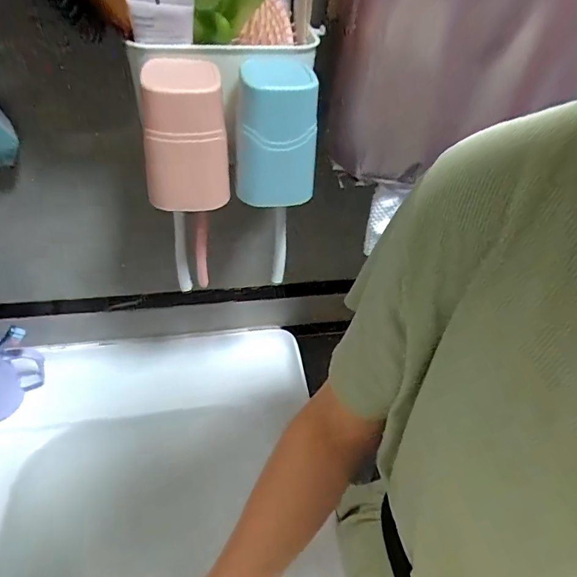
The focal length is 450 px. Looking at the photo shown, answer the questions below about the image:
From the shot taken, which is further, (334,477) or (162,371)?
(162,371)

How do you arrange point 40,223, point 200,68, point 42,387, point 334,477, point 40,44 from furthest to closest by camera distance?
point 42,387 > point 40,223 > point 334,477 > point 200,68 > point 40,44

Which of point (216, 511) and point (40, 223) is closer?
point (40, 223)

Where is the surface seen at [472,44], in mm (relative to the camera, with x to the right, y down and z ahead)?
(140, -185, 338)

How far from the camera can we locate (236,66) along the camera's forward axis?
352mm

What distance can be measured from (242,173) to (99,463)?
0.46m

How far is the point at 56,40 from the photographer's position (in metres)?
0.28

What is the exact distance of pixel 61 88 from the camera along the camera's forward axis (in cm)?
33.9

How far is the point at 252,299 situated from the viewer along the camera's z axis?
2.144ft

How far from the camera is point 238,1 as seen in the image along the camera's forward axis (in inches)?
11.90

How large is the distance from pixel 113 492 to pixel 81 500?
0.04 m

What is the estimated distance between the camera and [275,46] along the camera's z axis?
1.155 ft

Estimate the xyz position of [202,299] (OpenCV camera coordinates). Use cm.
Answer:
(-12.2, 1.5, 63.3)

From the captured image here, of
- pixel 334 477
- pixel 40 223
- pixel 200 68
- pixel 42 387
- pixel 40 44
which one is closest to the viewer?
pixel 40 44

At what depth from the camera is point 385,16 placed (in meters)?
0.33

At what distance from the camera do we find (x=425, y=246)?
9.62 inches

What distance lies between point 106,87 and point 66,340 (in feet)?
1.43

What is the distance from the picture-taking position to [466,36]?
33.3 cm

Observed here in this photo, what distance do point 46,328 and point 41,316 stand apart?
0.99 inches

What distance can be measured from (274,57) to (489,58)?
167mm

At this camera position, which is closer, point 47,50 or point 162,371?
point 47,50

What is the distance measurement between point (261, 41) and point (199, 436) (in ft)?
1.67

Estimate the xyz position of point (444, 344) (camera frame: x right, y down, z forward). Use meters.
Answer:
(0.087, 0.031, 0.249)
